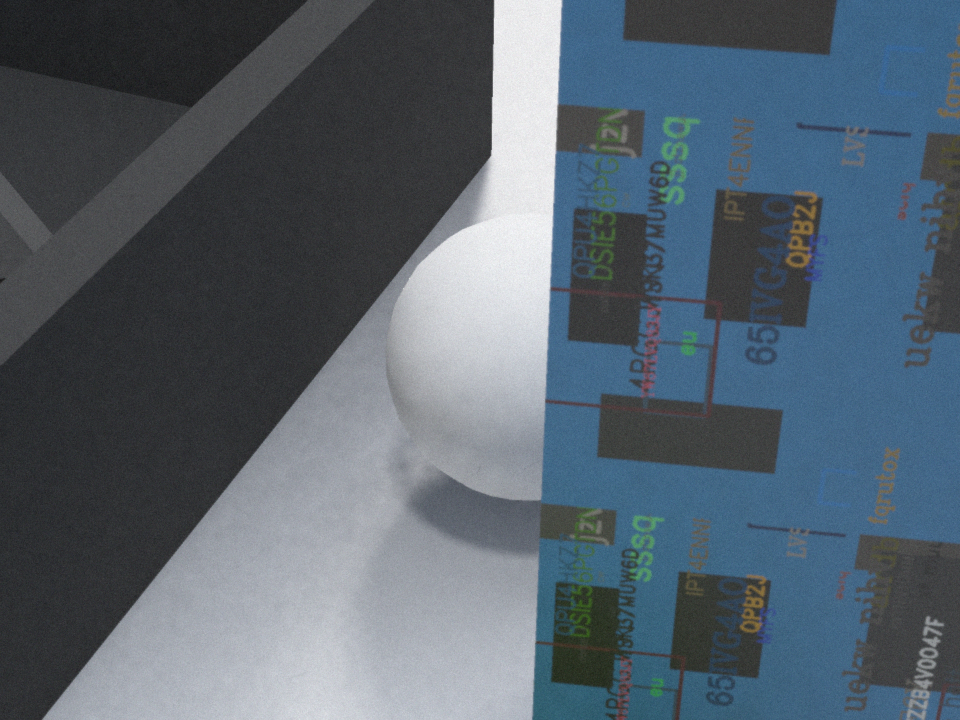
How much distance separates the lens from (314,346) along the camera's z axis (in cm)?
42.7

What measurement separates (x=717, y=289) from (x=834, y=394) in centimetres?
2.0

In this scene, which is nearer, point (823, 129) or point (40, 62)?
point (823, 129)

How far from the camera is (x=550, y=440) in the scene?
9.58 inches

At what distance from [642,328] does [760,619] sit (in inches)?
1.89

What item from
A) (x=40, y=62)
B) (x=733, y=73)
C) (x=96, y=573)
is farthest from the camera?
(x=40, y=62)

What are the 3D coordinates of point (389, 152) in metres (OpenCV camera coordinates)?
(-0.020, -0.047, 0.442)

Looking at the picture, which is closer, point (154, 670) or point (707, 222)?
point (707, 222)

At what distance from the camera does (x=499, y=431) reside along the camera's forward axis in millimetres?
366

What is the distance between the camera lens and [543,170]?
0.51 meters

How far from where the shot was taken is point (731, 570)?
0.25 metres

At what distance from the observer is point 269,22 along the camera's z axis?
49.8cm

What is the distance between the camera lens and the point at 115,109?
1.711ft

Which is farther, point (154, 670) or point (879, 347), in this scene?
point (154, 670)

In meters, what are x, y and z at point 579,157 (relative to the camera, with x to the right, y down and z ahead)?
(0.011, -0.023, 0.219)

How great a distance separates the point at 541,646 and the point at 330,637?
10.9cm

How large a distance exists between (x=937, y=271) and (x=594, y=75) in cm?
4.5

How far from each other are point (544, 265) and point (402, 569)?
0.07 m

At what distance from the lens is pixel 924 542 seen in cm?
24.5

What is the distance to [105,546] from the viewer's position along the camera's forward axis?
356 millimetres

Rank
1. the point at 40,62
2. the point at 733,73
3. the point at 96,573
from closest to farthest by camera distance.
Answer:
the point at 733,73
the point at 96,573
the point at 40,62

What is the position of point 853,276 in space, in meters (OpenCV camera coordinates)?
(0.043, -0.010, 0.224)

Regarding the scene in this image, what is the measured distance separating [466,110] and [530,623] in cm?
16.0
